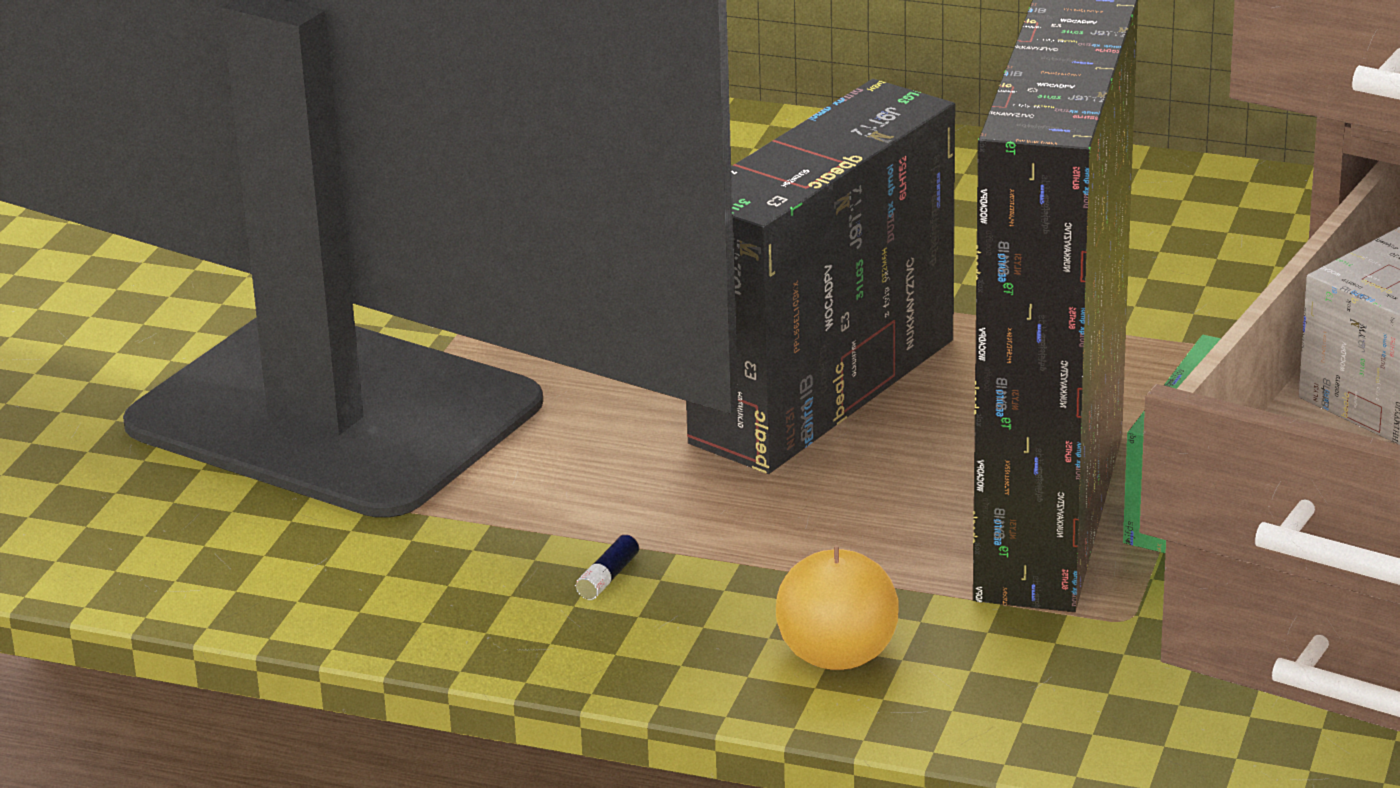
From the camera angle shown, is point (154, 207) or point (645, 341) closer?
point (645, 341)

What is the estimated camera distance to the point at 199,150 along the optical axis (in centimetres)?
206.4

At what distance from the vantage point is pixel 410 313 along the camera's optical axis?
6.661 feet

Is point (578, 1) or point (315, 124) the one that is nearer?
point (578, 1)

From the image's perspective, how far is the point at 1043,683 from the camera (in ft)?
6.061

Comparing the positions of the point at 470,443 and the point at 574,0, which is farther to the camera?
the point at 470,443

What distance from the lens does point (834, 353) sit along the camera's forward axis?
2056 mm

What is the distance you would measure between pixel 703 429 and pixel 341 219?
249 millimetres

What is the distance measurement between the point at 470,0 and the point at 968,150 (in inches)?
23.47

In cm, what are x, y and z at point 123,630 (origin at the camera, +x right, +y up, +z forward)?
(-32.2, -13.2, 191.8)

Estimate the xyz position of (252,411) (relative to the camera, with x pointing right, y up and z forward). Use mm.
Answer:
(-274, -11, 2100)

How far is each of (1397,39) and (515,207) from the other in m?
0.602

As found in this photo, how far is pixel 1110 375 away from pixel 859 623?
0.241m

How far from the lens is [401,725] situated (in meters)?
2.971

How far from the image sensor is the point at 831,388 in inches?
81.30

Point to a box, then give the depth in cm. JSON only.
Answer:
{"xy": [1052, 299], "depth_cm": 180.6}

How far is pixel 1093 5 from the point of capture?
1.907 meters

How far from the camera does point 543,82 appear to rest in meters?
1.892
